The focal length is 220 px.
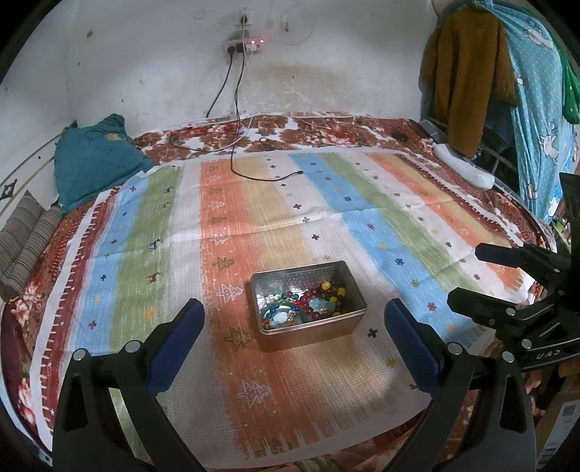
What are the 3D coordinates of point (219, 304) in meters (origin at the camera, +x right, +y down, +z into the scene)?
(-0.116, 0.101, 0.323)

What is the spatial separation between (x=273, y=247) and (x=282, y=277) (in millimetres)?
126

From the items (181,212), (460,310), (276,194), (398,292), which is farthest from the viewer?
(276,194)

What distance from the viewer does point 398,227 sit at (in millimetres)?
512

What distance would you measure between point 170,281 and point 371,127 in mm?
1182

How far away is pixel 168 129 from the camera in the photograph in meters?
0.865

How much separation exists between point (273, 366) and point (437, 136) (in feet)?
4.758

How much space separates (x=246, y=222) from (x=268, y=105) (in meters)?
0.809

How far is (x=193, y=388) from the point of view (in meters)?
0.220

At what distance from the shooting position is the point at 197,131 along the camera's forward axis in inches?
34.49

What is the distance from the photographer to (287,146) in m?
0.855

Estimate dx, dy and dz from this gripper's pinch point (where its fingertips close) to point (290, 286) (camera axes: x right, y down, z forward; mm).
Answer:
(-5, 37, 208)

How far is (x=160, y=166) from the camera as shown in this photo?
2.223 ft

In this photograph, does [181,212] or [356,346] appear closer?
[356,346]

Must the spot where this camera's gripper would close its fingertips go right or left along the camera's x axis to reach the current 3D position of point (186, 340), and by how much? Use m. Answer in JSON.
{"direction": "left", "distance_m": 0.050}

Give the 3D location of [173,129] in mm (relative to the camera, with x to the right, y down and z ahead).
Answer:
(-584, -536, 872)

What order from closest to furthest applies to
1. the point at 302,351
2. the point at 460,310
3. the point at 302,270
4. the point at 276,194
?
the point at 460,310 → the point at 302,351 → the point at 302,270 → the point at 276,194

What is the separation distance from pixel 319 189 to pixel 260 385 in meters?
0.507

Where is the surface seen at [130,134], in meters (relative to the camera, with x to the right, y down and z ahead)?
(-0.839, -0.537, 0.821)

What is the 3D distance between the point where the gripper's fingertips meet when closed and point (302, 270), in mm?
193

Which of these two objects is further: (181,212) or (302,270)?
(181,212)

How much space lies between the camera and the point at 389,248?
45.5 cm

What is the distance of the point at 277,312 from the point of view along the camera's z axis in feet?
1.068

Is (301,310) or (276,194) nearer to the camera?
(301,310)

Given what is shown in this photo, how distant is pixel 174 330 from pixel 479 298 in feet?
0.558

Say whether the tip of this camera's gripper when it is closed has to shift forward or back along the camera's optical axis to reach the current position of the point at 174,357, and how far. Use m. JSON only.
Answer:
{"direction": "back", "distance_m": 0.055}

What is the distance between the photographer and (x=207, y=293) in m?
0.337
